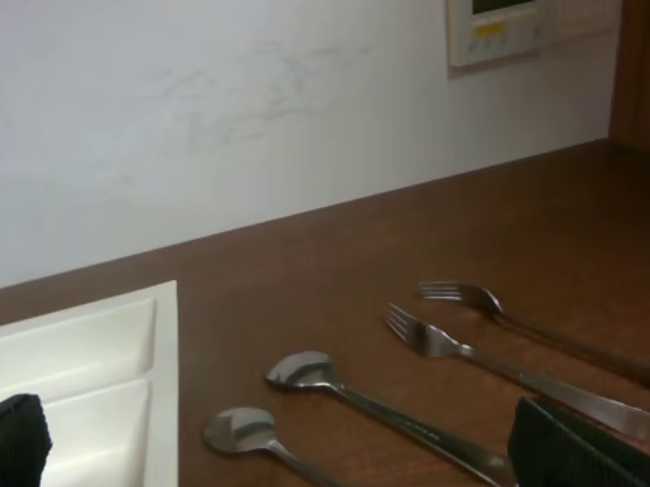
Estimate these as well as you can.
With depth held fixed, what translation aligns the gripper with the fork at <638, 423>?
A) right 209 mm and up 138 mm
B) left 209 mm and down 138 mm
C) left 209 mm and up 138 mm
D) right 209 mm and down 138 mm
-> D
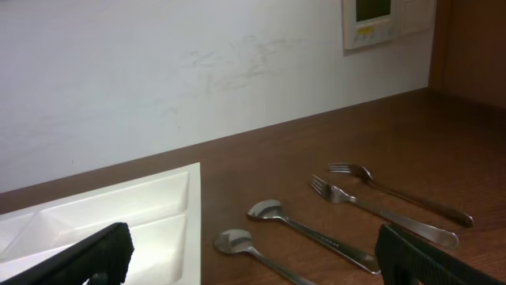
With depth held fixed, what translation aligns the gripper with the fork at <443, 237>?
A) right 209 mm and down 138 mm
B) right 209 mm and up 138 mm
C) left 209 mm and up 138 mm
D) left 209 mm and down 138 mm
-> A
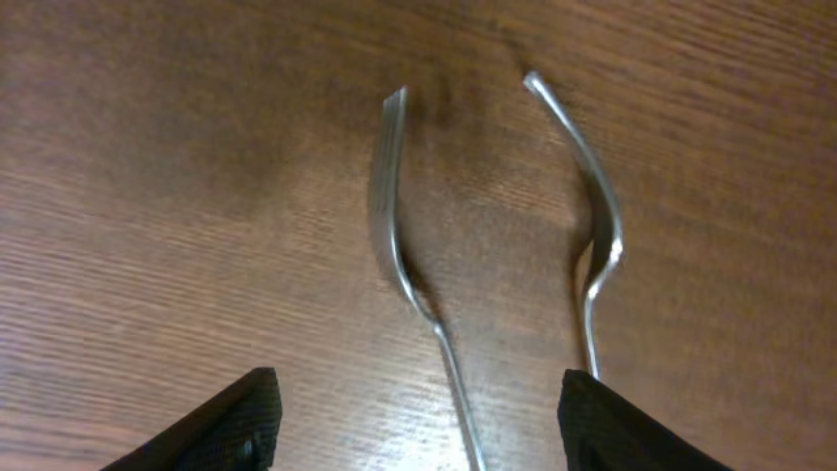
With depth held fixed, what translation aligns the gripper with the fork at <390, 139>?
A) left 8 mm and down 42 mm
B) left 8 mm and up 42 mm
-> B
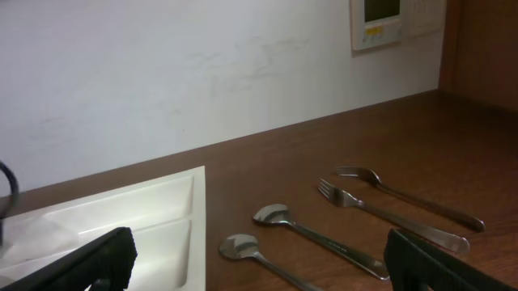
With depth held fixed, what translation aligns the gripper with the fork at <454, 242>?
A) right 209 mm and down 138 mm
B) right 209 mm and up 138 mm
C) left 209 mm and down 138 mm
D) left 209 mm and up 138 mm
-> A
